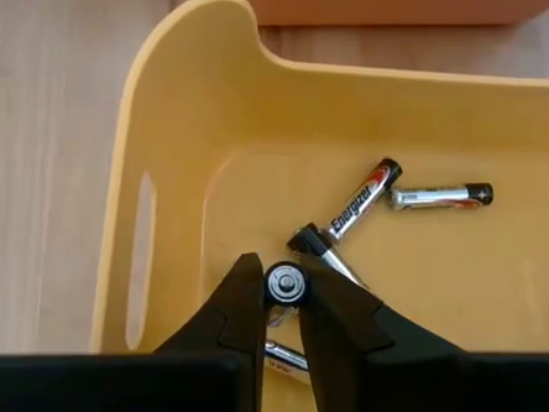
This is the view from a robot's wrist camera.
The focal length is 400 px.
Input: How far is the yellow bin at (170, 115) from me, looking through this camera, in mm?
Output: 123 mm
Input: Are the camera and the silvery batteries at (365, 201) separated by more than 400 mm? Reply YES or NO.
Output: NO
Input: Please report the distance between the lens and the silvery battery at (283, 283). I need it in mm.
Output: 94 mm
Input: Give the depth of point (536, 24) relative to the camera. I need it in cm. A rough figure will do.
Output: 22 cm
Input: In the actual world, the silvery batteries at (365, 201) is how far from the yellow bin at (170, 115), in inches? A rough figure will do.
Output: 4 in
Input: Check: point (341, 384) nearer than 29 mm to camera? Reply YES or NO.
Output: NO
